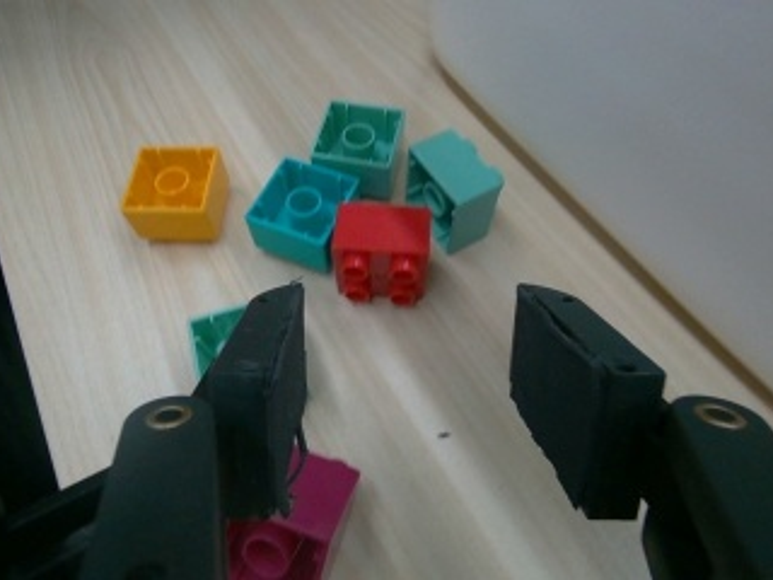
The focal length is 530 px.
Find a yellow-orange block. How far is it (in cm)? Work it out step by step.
Location: (177, 192)
Edge pixels: (126, 194), (228, 194)
Span in pixels = 228 − 126 = 102 px
Physical span ≈ 3.7 cm
Depth = focal length × physical span / span in pixels = 530 × 3.7 / 102 = 19.2 cm
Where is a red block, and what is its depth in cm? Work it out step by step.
Location: (380, 235)
Edge pixels: (331, 250), (427, 257)
Span in pixels = √((427 − 331)² + (257 − 250)²) = 96 px
Physical span ≈ 3.1 cm
Depth = focal length × physical span / span in pixels = 530 × 3.1 / 96 = 17.1 cm
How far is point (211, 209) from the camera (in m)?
0.198
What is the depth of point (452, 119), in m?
0.239
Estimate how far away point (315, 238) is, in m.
0.182
